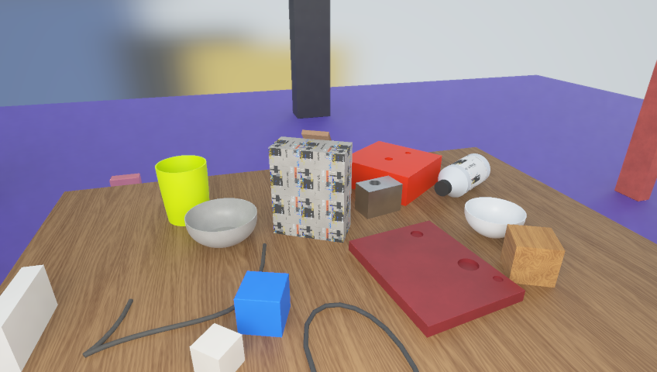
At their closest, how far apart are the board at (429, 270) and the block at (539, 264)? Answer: 0.012 m
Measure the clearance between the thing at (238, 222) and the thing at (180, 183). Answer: 0.013 m
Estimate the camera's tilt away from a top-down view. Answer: 65 degrees
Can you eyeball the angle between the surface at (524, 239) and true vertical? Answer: 90 degrees
